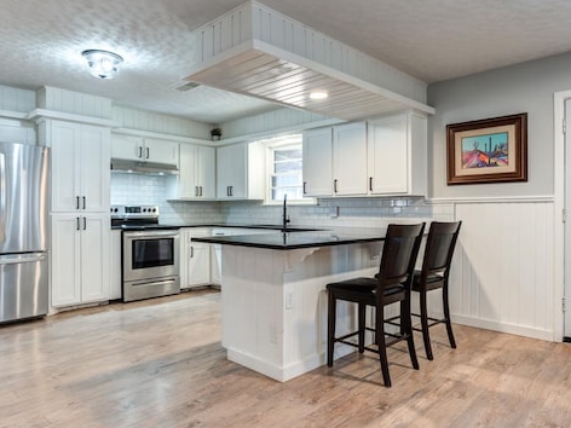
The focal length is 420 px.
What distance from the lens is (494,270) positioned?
3878 mm

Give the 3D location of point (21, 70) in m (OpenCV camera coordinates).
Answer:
(-2.53, -1.38, 4.09)

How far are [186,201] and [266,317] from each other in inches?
152

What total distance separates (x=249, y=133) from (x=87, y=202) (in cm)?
235

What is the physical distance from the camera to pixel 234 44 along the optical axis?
2.75 metres

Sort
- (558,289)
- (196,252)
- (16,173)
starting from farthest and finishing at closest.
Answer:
1. (196,252)
2. (16,173)
3. (558,289)

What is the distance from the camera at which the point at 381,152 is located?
429cm

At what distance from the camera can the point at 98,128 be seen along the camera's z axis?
16.1 feet

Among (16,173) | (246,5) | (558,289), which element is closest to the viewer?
(246,5)

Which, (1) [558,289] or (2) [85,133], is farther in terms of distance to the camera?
(2) [85,133]

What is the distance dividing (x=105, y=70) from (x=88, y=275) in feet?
7.80

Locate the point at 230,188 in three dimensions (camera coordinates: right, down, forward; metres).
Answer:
(-0.80, -0.38, 6.14)

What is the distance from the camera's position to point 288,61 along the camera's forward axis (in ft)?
9.14

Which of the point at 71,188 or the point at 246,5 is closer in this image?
the point at 246,5

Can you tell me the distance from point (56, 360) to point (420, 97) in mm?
3960

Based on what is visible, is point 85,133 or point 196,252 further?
point 196,252

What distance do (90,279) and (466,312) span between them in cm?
407

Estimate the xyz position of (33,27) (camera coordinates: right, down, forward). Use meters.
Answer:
(-1.85, -1.37, 3.12)

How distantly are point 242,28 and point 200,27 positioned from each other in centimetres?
48

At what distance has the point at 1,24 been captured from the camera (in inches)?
122

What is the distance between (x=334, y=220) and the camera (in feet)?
16.8

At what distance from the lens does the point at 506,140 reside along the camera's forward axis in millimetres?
3783

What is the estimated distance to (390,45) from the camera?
335cm
